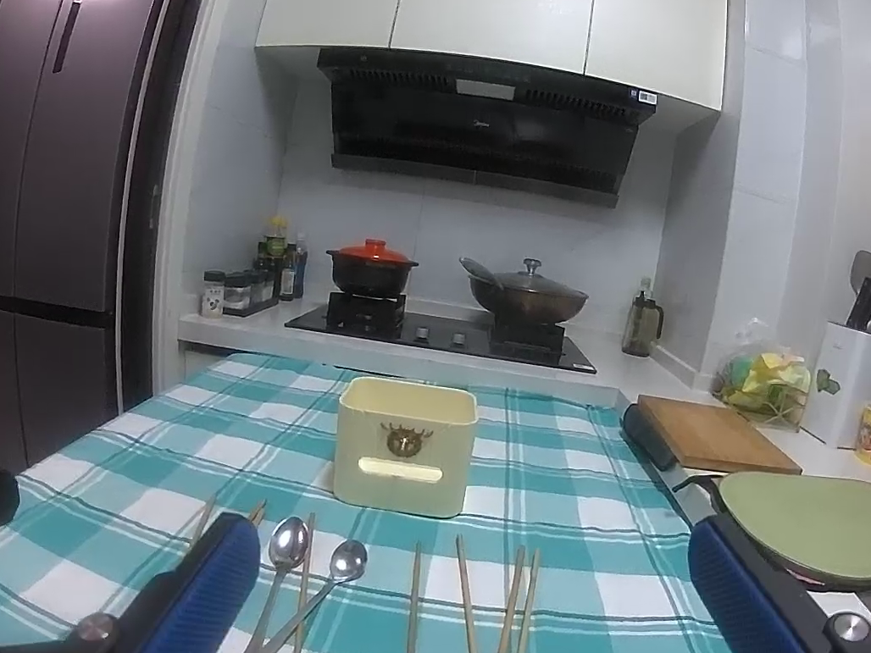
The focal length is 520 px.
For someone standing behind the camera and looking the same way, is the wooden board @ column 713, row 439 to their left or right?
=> right
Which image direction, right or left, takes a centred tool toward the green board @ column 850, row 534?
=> right
